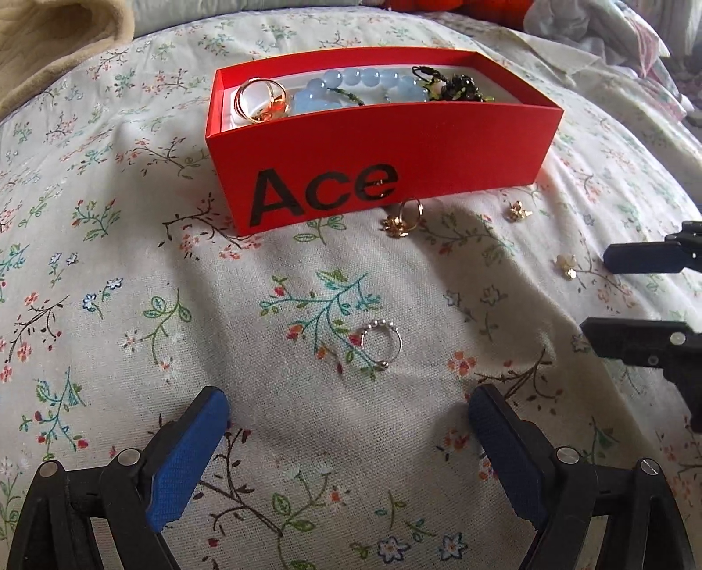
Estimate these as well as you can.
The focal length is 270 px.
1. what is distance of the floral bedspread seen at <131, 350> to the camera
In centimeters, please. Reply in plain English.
The z-distance from the camera to the floral bedspread seen at <131, 350> is 11 centimeters.
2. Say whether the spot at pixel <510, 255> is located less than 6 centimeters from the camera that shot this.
No
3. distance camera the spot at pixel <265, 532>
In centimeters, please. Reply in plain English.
In this image, the depth of the spot at pixel <265, 532> is roughly 8 centimeters.
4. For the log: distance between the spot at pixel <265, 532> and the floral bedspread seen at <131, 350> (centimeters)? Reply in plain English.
Going straight from the spot at pixel <265, 532> to the floral bedspread seen at <131, 350> covers 9 centimeters.
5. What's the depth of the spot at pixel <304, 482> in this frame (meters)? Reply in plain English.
Looking through the camera, the spot at pixel <304, 482> is about 0.09 meters away.
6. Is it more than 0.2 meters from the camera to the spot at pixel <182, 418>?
No
